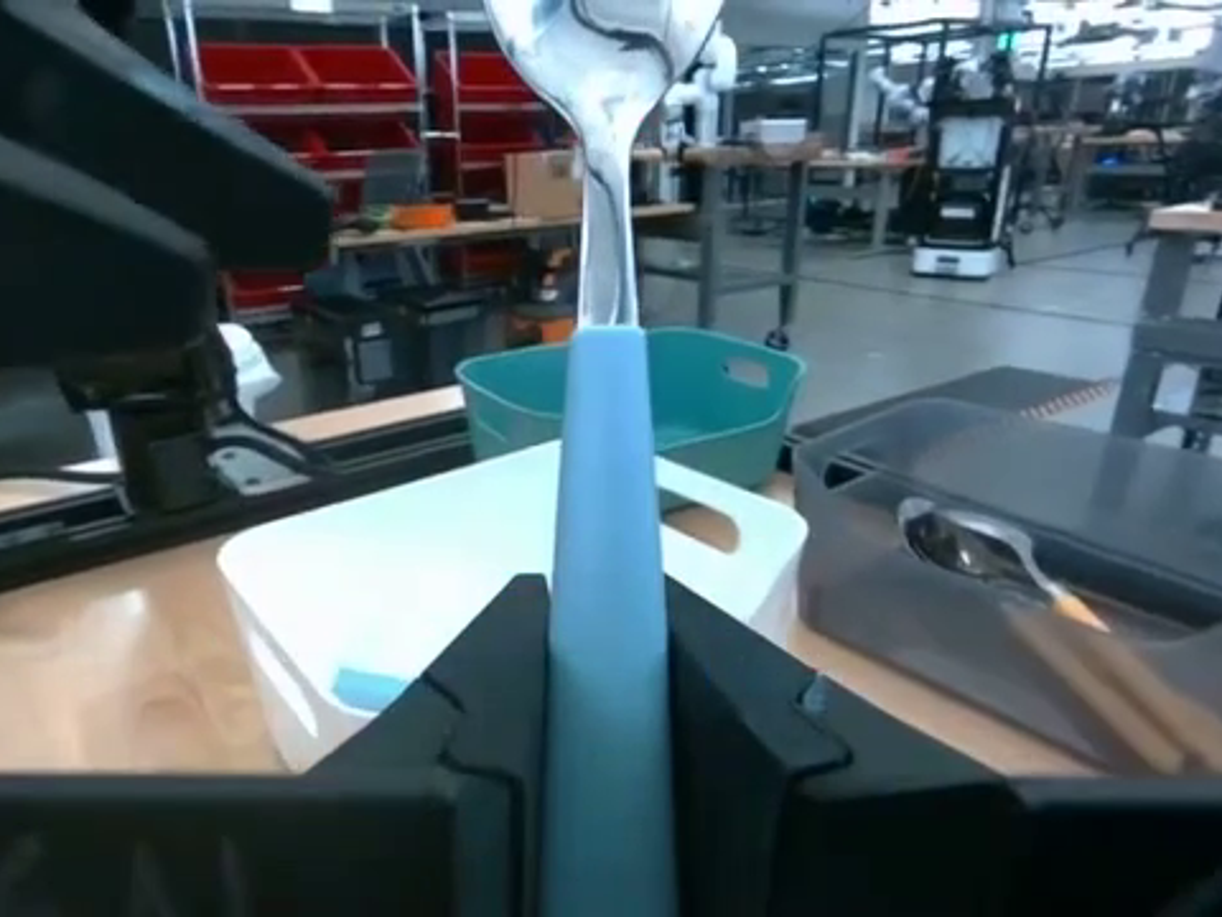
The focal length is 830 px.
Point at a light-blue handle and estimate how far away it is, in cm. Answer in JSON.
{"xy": [607, 818], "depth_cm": 7.4}
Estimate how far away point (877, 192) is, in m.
5.026
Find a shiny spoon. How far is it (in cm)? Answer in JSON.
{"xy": [599, 52], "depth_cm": 14.2}
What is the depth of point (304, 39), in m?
4.112
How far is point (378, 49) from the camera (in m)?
4.188
